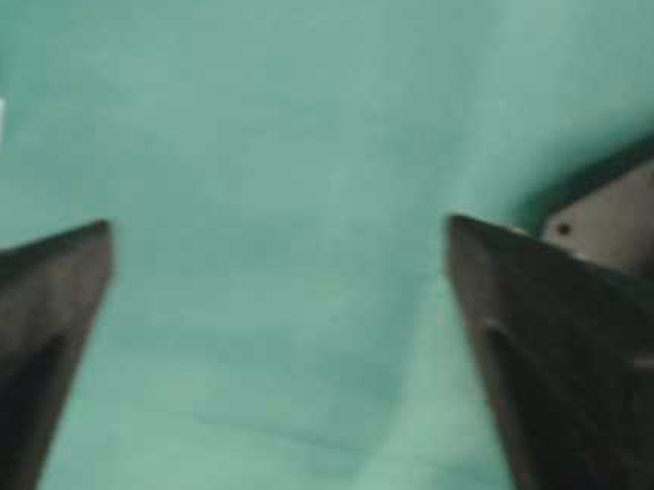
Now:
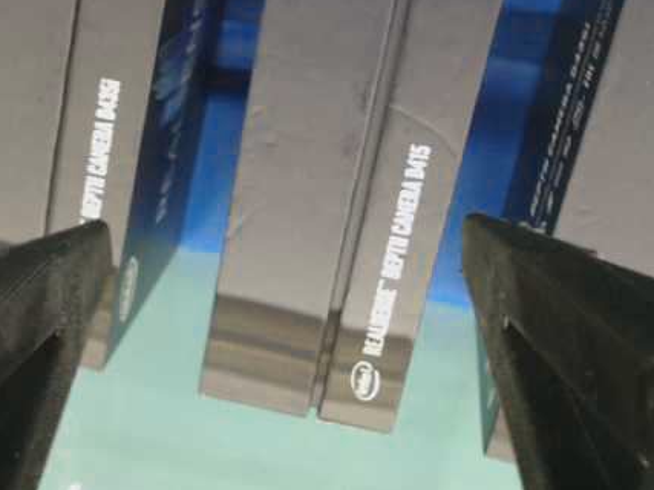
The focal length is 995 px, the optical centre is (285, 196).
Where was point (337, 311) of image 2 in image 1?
out of view
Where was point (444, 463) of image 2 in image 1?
out of view
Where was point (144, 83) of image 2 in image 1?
out of view
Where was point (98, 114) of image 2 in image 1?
out of view
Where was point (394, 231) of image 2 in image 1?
out of view
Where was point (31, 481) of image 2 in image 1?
on the gripper
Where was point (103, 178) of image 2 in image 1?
out of view
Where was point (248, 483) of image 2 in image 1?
out of view
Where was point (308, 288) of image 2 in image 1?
out of view
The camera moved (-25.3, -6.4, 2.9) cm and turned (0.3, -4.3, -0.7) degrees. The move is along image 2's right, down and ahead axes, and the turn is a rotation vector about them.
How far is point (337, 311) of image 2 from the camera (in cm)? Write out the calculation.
In image 1: out of view, so can't triangulate
Depth ≈ 26.6 cm
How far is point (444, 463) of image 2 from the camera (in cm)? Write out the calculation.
In image 1: out of view, so can't triangulate
Depth ≈ 39.9 cm
